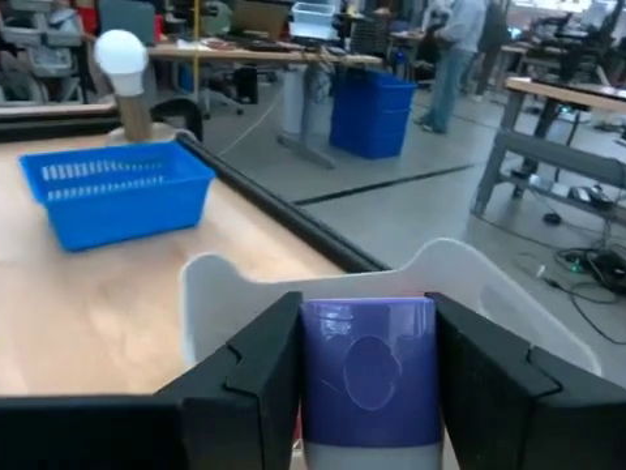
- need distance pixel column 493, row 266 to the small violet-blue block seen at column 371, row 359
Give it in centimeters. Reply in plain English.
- Going straight from pixel column 493, row 266 to the small violet-blue block seen at column 371, row 359 covers 23.1 cm.
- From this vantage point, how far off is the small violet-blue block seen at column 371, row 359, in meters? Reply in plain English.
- The small violet-blue block seen at column 371, row 359 sits 0.081 m from the camera.
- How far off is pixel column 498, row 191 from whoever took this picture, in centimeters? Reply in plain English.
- Pixel column 498, row 191 lies at roughly 317.3 cm from the camera.
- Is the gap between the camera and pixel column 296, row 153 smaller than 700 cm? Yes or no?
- yes
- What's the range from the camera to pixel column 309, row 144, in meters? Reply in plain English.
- The z-distance from the camera to pixel column 309, row 144 is 3.420 m.
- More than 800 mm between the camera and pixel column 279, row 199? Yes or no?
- no
